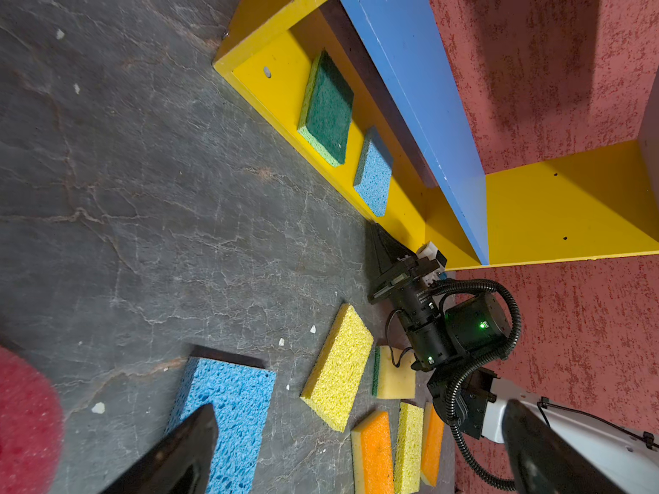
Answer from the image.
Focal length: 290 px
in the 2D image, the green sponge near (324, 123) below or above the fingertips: above
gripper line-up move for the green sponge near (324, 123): left by 4 centimeters, then up by 6 centimeters
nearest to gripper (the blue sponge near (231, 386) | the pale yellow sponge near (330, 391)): the blue sponge
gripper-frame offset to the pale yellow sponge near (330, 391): left by 3 centimeters, then down by 19 centimeters, then forward by 16 centimeters
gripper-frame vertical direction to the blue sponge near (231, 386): down
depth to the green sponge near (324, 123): 34 centimeters
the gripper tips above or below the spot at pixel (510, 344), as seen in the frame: below
